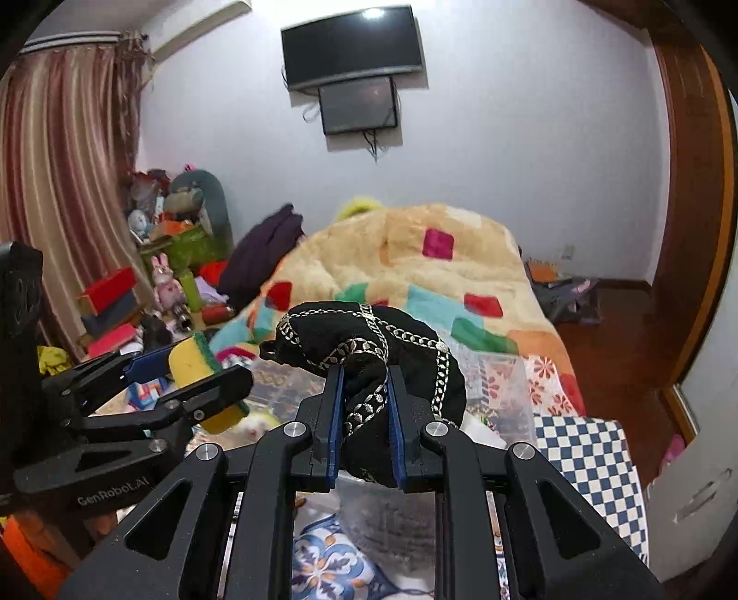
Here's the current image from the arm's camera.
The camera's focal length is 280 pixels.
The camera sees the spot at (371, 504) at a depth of 159 millimeters.
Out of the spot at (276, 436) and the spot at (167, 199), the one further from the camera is the spot at (167, 199).
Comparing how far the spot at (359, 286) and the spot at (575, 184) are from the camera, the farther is the spot at (575, 184).
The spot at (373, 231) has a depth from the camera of 781 millimeters.
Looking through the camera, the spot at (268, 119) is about 1336 millimeters away.
